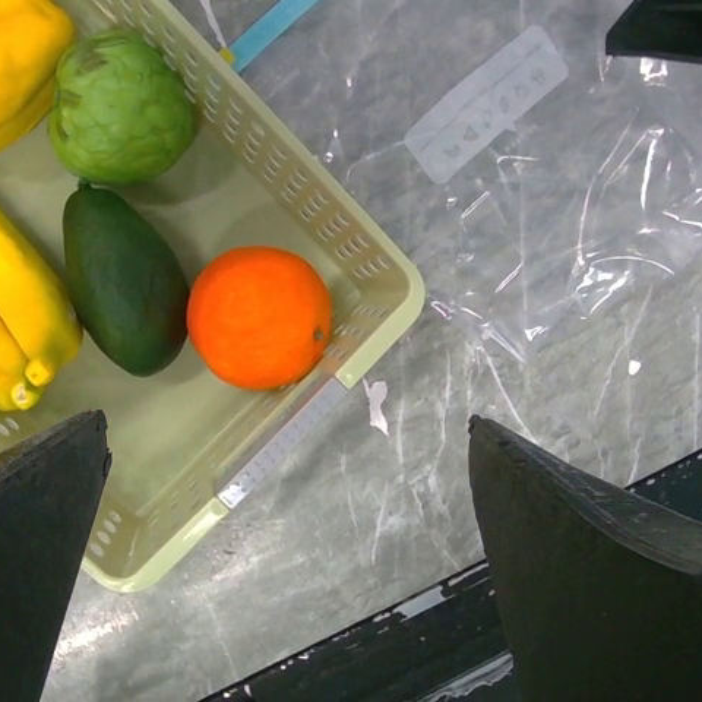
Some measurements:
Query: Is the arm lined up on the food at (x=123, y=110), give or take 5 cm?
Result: No
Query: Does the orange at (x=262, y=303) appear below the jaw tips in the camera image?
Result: No
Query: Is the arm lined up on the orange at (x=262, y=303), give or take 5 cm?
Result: No
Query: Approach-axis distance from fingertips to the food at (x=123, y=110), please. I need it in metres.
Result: 0.190 m
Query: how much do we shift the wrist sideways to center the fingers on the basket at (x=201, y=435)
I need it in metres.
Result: Left 0.059 m
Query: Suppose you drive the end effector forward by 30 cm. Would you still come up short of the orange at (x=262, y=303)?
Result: No
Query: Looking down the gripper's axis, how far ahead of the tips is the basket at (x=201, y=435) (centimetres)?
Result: 11.7 cm
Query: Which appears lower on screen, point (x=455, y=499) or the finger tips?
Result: Point (x=455, y=499)
